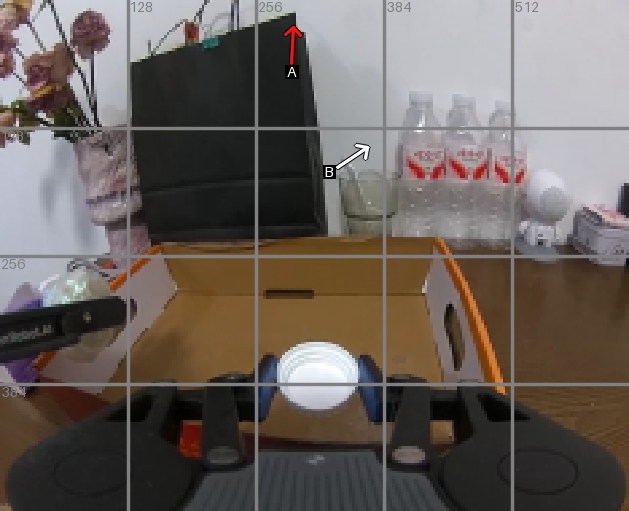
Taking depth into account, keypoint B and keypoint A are 9 inches apart.
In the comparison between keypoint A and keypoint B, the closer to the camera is keypoint A.
